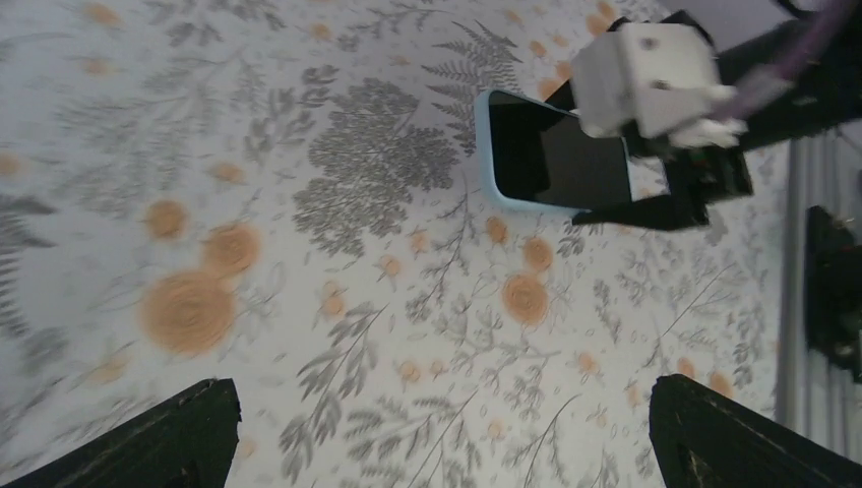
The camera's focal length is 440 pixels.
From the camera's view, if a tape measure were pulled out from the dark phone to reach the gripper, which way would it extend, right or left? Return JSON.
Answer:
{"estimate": "left"}
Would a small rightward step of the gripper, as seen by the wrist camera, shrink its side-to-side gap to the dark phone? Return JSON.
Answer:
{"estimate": "yes"}
